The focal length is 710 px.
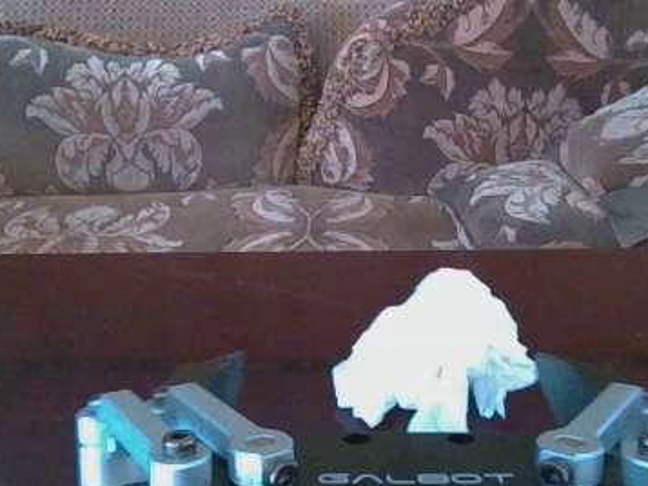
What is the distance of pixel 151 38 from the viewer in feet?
4.283

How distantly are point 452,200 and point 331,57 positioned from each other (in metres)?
0.377

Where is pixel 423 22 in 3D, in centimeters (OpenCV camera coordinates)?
(16.6, -36.7, 115.8)

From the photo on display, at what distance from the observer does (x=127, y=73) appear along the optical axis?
1232 mm

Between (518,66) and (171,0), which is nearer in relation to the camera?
(518,66)

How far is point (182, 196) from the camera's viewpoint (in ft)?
3.982

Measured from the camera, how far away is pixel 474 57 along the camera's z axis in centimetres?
114.6

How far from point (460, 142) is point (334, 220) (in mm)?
259

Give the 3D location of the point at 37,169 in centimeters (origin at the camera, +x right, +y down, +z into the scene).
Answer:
(-48.5, -12.6, 122.0)

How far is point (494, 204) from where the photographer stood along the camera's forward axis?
38.93 inches

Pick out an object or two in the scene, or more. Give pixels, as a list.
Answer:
- white scrap (436, 352)

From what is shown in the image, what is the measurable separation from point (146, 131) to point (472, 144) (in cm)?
55.5

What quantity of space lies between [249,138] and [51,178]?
34.2 centimetres

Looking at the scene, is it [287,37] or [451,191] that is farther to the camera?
[287,37]

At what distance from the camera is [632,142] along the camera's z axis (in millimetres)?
925

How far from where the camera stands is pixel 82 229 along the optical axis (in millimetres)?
1118

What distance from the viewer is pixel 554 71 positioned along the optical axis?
1.137 metres
